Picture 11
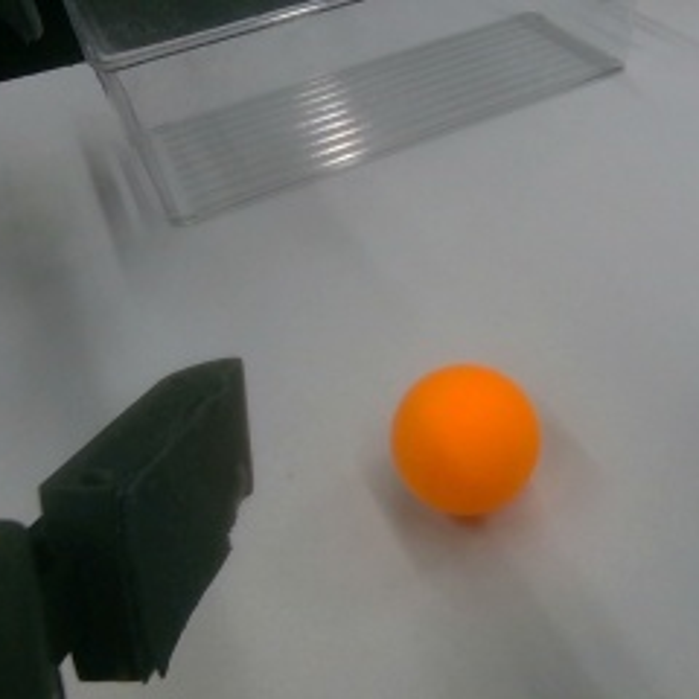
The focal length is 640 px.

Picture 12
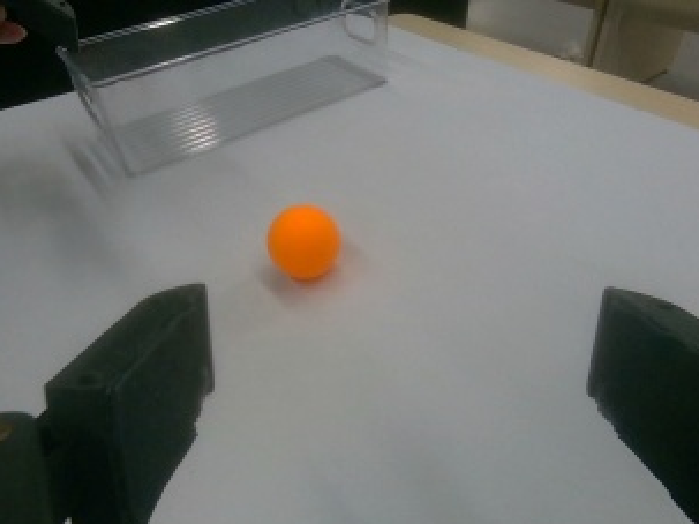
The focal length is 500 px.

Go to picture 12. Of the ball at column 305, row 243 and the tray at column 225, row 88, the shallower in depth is the ball.
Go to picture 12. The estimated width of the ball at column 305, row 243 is 0.040 meters.
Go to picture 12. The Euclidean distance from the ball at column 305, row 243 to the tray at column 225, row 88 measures 0.192 meters.
